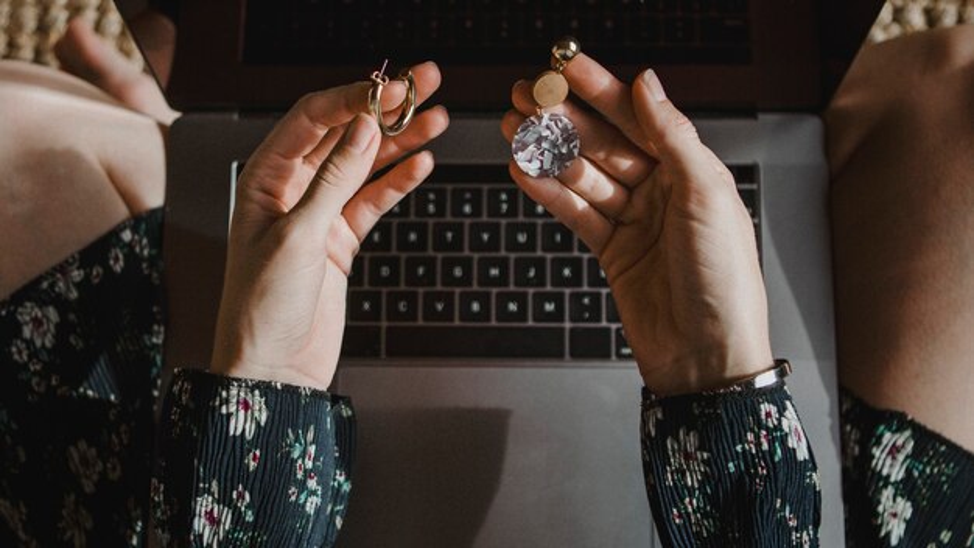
distance from the keyboard key at (475, 341) to the pendant earring at (548, 128) is roughly 110 millimetres
Relative to the camera, the gold hoop earring at (403, 106) sits at a depth of 554 millimetres.
The camera is separated from the pendant earring at (548, 128) by 562 millimetres.
